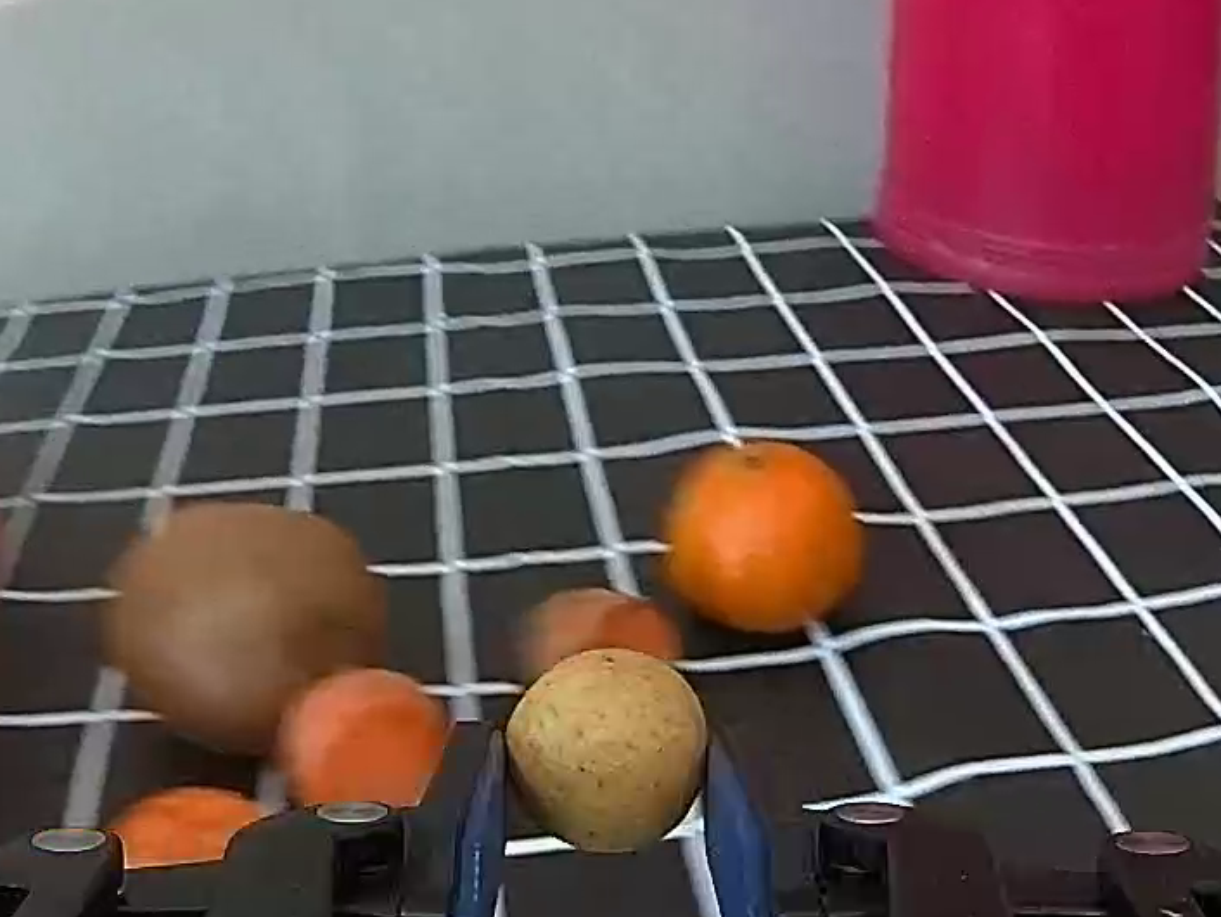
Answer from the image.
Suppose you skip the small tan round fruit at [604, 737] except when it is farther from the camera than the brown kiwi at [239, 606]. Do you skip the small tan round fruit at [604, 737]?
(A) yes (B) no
A
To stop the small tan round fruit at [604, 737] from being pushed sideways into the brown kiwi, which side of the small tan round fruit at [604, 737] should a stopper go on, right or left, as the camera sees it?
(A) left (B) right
A
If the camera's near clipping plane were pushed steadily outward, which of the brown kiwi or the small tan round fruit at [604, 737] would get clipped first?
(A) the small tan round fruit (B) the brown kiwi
A
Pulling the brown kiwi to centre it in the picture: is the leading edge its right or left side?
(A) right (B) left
A
